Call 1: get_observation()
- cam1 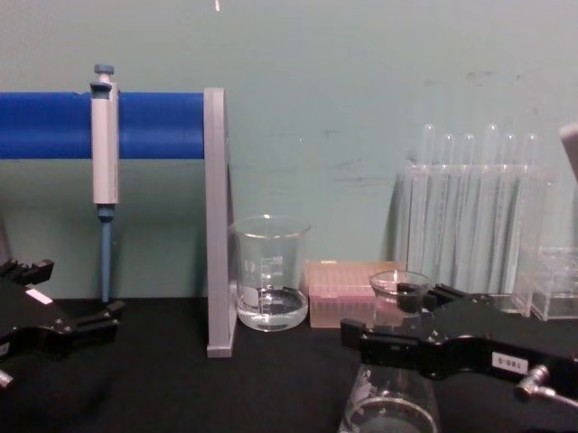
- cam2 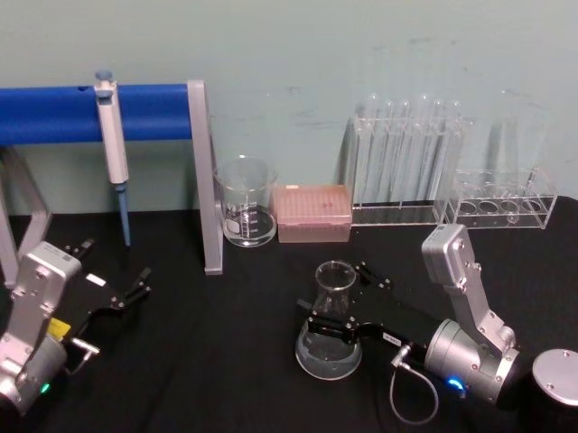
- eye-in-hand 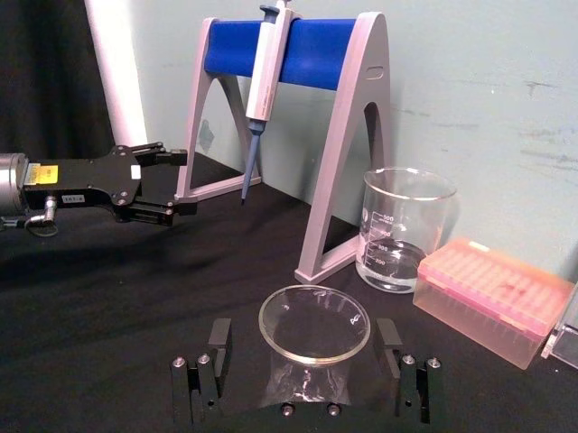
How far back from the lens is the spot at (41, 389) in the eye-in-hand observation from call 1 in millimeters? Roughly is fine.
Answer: 270 mm
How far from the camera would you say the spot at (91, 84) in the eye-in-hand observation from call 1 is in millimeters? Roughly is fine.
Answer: 897 mm
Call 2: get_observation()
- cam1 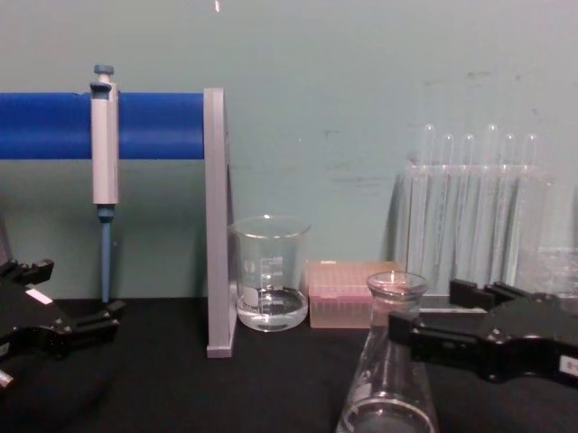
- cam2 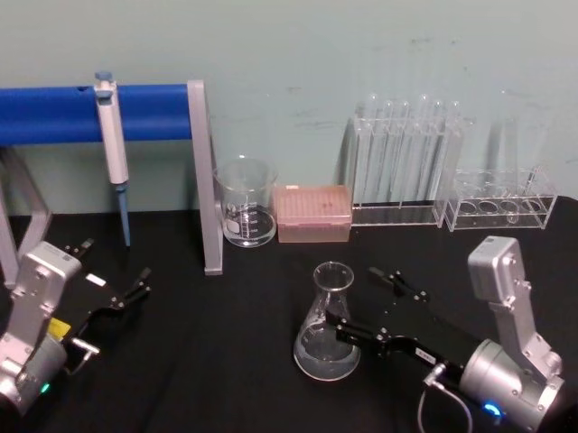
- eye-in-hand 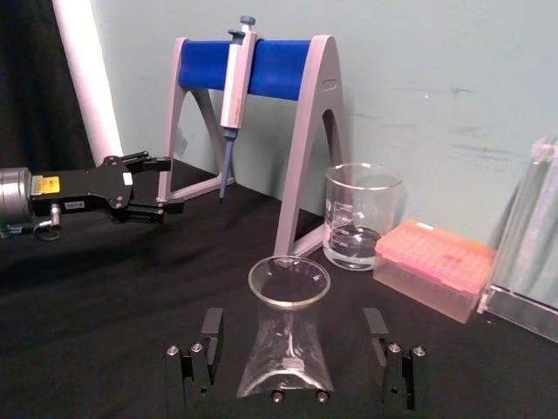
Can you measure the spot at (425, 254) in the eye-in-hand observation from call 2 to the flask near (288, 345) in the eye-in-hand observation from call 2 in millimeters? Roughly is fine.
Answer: 250 mm
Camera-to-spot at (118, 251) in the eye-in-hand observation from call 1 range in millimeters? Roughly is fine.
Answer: 444 mm
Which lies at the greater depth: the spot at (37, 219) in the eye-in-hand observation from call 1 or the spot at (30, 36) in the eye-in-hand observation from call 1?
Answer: The spot at (30, 36) in the eye-in-hand observation from call 1
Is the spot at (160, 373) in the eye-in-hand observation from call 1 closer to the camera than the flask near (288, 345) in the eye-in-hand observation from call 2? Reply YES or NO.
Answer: NO
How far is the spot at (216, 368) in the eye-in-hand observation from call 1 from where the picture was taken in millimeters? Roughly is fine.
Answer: 137 mm
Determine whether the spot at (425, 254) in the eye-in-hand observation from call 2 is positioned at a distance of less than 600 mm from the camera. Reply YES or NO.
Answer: YES
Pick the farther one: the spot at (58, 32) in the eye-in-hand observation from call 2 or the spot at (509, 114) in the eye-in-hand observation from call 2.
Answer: The spot at (58, 32) in the eye-in-hand observation from call 2
